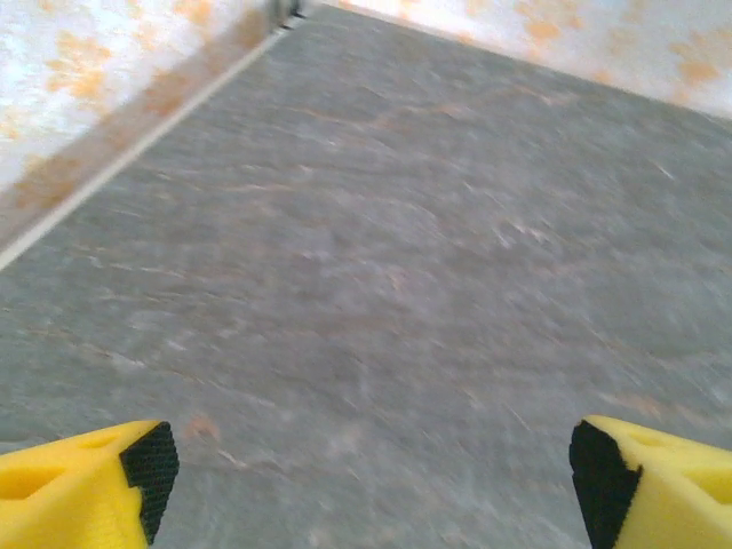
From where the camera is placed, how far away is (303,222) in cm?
31.5

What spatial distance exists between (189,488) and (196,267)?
134 millimetres

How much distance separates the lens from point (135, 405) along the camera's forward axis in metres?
0.238

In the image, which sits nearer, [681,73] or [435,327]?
[435,327]

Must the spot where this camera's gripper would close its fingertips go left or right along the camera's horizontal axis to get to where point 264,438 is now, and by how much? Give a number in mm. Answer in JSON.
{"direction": "left", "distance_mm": 50}

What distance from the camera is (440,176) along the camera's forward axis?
34.5 cm

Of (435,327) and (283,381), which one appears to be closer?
(283,381)

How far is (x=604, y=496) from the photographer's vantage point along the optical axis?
0.080 m

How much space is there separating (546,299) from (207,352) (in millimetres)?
209

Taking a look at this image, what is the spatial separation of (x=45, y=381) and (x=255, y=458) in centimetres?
12.6

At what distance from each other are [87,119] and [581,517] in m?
0.447

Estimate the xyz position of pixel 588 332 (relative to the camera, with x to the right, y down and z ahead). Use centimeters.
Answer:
(13.9, 3.4, 27.2)

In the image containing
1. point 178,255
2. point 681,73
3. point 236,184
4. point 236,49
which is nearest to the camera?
point 178,255

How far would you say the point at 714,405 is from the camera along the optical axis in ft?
0.814

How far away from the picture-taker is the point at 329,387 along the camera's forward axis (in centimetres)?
24.7

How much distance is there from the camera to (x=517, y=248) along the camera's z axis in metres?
0.308

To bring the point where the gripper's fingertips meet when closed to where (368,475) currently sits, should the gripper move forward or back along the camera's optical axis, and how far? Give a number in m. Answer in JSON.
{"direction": "forward", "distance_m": 0.129}

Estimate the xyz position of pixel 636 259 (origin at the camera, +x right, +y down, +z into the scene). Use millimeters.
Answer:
(189, -11, 306)

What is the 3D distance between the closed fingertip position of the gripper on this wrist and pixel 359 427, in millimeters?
149

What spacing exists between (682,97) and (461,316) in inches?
13.07

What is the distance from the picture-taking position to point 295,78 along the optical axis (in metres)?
0.415

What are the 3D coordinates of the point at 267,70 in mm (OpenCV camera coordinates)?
(-88, -193, 421)

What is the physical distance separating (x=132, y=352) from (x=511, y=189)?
28.1 centimetres

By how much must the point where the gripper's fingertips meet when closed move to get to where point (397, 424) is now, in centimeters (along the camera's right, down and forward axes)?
(1.8, 4.4, 14.3)

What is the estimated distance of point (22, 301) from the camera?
0.272m

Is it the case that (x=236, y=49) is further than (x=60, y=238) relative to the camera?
Yes

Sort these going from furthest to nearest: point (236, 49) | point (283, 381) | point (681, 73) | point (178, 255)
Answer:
point (236, 49) → point (681, 73) → point (178, 255) → point (283, 381)
